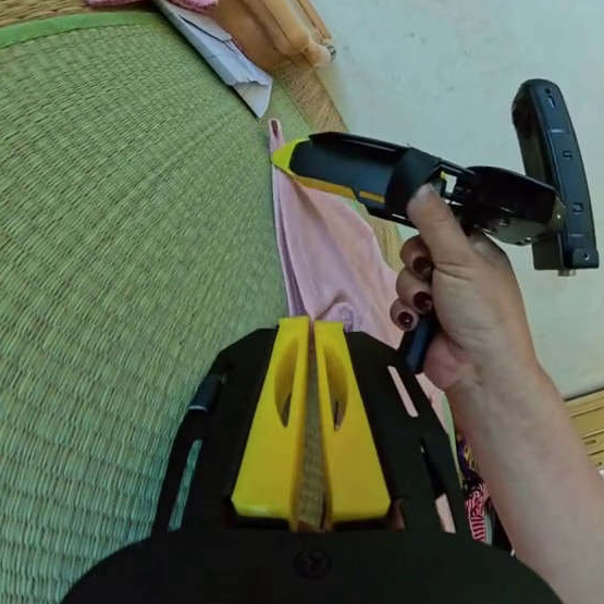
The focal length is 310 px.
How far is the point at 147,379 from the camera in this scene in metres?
0.115

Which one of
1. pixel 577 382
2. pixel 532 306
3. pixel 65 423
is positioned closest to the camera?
pixel 65 423

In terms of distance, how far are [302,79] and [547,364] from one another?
176.1 centimetres

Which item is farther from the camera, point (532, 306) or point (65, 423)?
point (532, 306)

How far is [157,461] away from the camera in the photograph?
10.5 cm

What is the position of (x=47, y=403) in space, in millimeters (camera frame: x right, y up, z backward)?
(-84, -31, -77)

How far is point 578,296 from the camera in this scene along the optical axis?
94.1 cm

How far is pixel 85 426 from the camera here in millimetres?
86

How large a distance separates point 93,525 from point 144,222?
5.08 inches

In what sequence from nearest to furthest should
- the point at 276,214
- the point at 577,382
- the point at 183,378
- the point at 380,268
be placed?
the point at 183,378
the point at 276,214
the point at 380,268
the point at 577,382

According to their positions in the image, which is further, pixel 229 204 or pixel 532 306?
pixel 532 306

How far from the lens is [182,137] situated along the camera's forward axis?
0.573 feet

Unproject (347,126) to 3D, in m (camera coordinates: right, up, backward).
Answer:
(0.112, 0.448, -0.712)

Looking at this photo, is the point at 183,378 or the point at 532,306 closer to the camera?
the point at 183,378

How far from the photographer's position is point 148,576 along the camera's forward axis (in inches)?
1.51

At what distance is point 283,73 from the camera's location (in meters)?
0.419

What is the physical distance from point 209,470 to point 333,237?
30.9 cm

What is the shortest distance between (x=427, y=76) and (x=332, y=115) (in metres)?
0.257

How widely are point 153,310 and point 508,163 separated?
3.036ft

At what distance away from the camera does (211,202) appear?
186 mm

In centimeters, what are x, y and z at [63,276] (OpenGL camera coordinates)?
(-8.8, 1.1, -9.4)

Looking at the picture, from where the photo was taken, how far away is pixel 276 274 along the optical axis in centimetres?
23.3

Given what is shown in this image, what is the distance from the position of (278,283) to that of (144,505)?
0.170 meters
